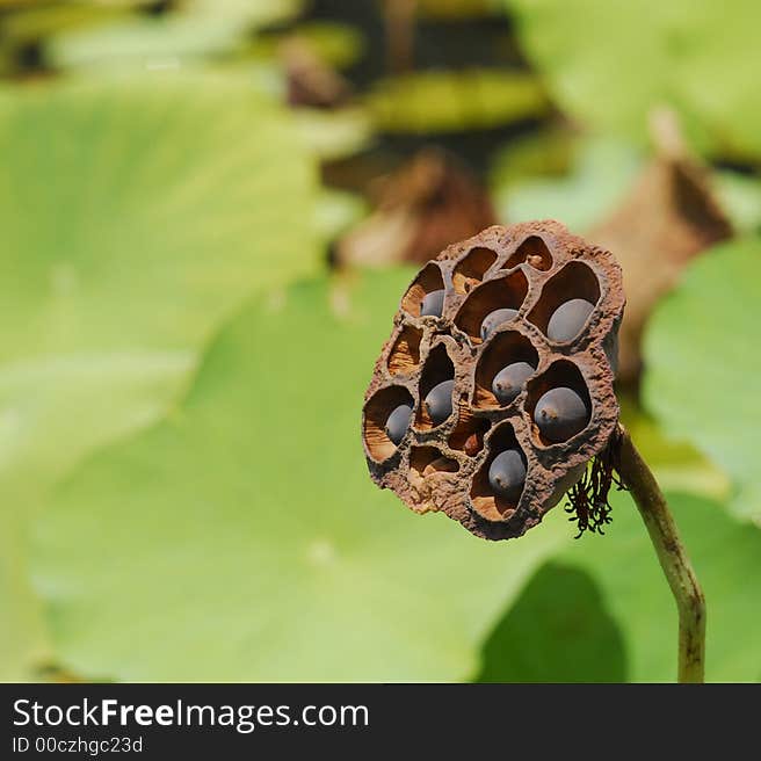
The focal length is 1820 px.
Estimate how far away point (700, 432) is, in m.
0.769
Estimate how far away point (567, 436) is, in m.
0.483
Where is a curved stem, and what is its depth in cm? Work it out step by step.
Pixel: (668, 559)
Endpoints: (622, 427), (703, 680)
Size in the image = sqrt((703 - 622)^2 + (680 - 427)^2) = 266 px
True size: about 7.7 cm
Depth = focal length * true size / size in the image = 1820 * 7.7 / 266 = 52.7 cm
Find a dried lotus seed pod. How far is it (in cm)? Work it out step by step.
Pixel: (501, 381)
Endpoints: (457, 520), (550, 220)
Size in the image = sqrt((550 - 457)^2 + (520 - 220)^2) = 314 px
True size: about 8.5 cm
Depth = focal length * true size / size in the image = 1820 * 8.5 / 314 = 49.3 cm
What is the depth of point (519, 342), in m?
0.493
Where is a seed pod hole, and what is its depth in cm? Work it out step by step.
Pixel: (500, 477)
Endpoints: (490, 520), (511, 427)
Size in the image = sqrt((511 - 490)^2 + (520 - 427)^2) = 95 px
True size: about 2.6 cm
Depth = focal length * true size / size in the image = 1820 * 2.6 / 95 = 49.8 cm
